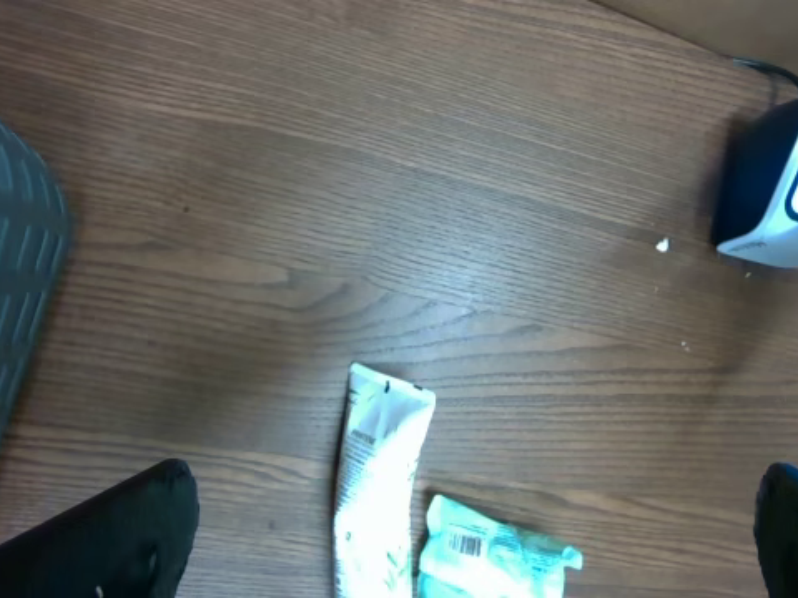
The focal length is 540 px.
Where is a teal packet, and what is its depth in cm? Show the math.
Location: (487, 558)
Endpoints: (426, 546), (569, 546)
Apparent size = 569 - 426 = 143 px
Actual size ~ 10.0 cm
Distance from the camera = focal length * actual size / apparent size = 540 * 10.0 / 143 = 37.8 cm
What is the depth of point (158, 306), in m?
0.337
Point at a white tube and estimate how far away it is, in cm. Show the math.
Location: (391, 406)
Endpoints: (339, 479), (411, 488)
Apparent size = sqrt((411 - 339)**2 + (488 - 479)**2) = 73 px
Actual size ~ 4.6 cm
Distance from the camera = focal length * actual size / apparent size = 540 * 4.6 / 73 = 34.0 cm
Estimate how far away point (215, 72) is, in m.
0.344
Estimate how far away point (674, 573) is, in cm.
44.9
